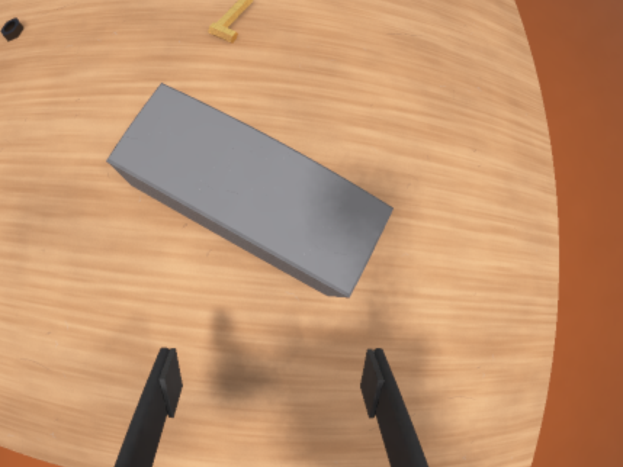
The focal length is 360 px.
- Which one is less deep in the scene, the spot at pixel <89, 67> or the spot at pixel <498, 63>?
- the spot at pixel <89, 67>
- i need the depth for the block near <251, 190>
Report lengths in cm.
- about 14.7 cm
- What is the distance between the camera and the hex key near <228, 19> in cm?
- about 19.8 cm
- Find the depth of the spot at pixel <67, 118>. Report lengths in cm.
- about 17.7 cm
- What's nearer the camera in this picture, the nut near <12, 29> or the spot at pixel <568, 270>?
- the nut near <12, 29>
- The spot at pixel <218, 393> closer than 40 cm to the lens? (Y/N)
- Y
